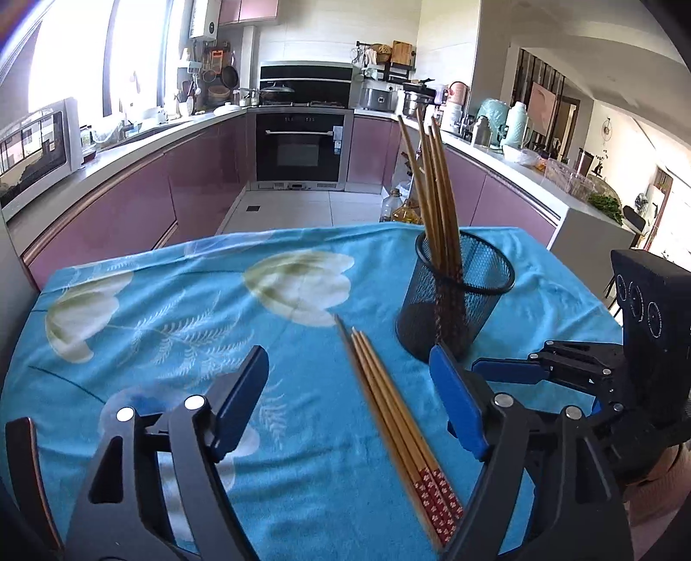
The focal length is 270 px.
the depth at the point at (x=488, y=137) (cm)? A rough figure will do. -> About 108 centimeters
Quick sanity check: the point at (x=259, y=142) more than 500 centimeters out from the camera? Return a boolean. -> False
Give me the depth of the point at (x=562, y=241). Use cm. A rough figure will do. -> About 56 centimeters
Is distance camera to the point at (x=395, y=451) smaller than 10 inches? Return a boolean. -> True
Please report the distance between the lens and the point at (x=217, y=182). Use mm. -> About 1451 millimeters
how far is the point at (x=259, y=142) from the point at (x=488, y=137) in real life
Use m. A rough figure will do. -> About 1.78 meters
